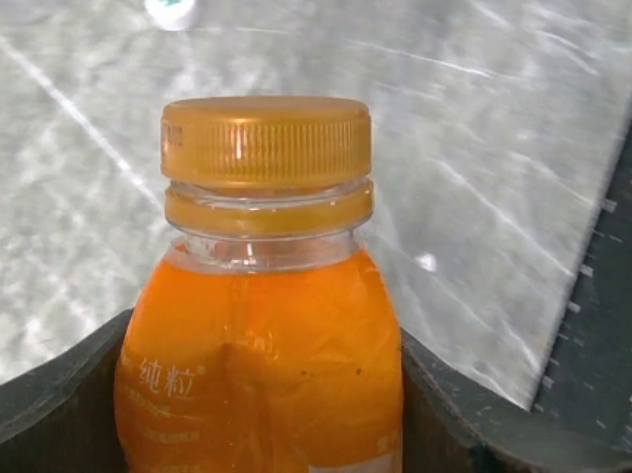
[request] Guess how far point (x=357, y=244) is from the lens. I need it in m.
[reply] 0.113m
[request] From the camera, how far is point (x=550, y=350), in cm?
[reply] 29.6cm
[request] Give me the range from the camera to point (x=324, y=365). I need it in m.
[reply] 0.096m
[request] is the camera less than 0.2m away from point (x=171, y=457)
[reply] Yes
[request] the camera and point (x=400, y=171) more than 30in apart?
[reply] No
